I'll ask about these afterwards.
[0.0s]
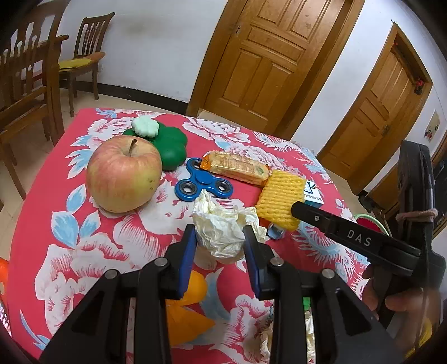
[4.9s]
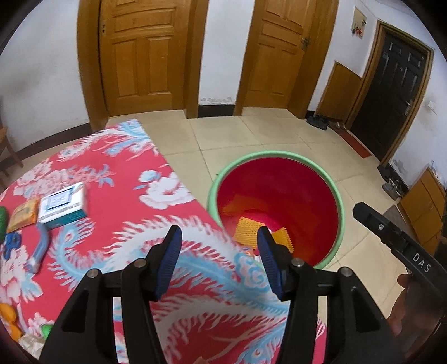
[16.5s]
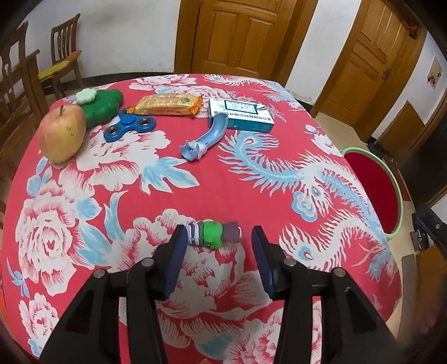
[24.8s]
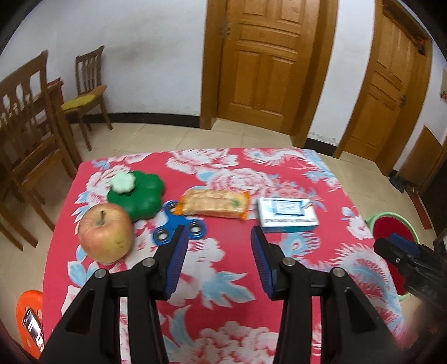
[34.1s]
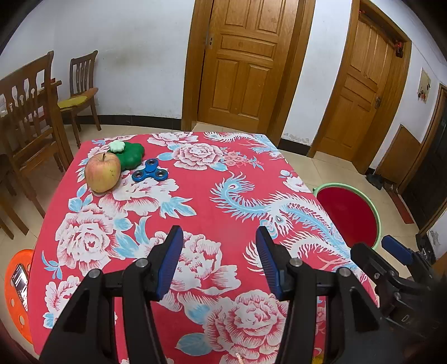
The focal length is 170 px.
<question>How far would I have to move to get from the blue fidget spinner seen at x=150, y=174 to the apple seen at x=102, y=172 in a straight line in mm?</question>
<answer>97</answer>
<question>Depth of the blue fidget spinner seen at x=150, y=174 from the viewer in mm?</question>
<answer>311</answer>
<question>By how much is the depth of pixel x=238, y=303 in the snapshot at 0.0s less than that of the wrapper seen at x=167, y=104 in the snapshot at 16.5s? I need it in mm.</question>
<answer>76</answer>
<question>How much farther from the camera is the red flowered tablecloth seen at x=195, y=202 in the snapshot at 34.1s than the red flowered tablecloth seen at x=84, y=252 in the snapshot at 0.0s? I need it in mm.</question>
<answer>178</answer>
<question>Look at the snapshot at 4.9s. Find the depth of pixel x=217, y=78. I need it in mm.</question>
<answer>1231</answer>
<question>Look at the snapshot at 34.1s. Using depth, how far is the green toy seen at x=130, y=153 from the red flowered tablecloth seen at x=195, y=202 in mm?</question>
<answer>182</answer>
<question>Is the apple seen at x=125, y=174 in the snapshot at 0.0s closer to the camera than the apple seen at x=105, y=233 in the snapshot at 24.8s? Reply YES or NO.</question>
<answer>YES</answer>
